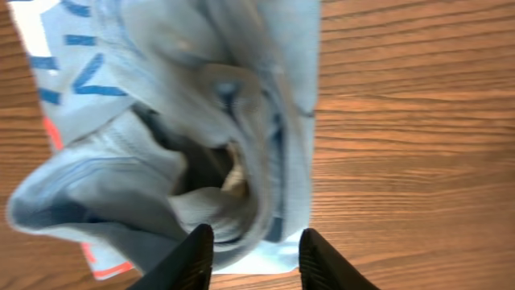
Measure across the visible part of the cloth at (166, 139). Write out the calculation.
Physical size ~ 17.8 cm
Opposite edges: (51, 139), (312, 139)
Size in the image = 312 - 51 = 261 px
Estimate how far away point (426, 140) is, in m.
0.215
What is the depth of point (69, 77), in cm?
15.7
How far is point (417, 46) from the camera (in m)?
0.185
